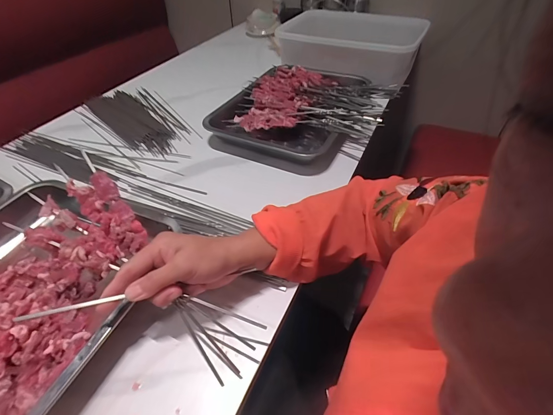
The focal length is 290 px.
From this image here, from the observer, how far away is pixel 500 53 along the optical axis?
0.996m

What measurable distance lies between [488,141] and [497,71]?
1.264 feet

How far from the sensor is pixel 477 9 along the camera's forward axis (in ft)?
2.605

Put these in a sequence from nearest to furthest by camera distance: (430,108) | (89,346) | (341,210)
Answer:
(89,346)
(341,210)
(430,108)

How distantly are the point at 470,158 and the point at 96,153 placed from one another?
1.507m

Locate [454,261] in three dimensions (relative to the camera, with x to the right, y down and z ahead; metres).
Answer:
(0.129, 0.039, 0.211)

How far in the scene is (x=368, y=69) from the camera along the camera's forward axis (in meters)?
0.730

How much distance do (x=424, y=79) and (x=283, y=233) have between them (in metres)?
0.854

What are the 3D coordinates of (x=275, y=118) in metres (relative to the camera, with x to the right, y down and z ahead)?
(-0.003, -0.177, 0.580)

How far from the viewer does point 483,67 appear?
1.014 meters

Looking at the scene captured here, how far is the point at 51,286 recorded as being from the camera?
0.359 meters

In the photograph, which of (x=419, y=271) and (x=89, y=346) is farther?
(x=89, y=346)

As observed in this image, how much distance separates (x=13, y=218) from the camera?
442 mm

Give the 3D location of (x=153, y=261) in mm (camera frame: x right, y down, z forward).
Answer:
(-122, 53, 287)

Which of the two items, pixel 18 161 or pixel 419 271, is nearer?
pixel 419 271

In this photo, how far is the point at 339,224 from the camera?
34.8 centimetres

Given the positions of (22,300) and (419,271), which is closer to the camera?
(419,271)

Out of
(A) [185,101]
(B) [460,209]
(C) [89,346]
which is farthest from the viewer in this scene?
(A) [185,101]

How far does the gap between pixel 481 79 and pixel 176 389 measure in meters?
1.302

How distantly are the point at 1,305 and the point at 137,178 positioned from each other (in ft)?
0.875

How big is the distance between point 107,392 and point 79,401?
0.97 inches

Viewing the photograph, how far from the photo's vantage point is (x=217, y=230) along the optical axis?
16.94 inches

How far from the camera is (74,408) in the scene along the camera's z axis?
27.6 cm
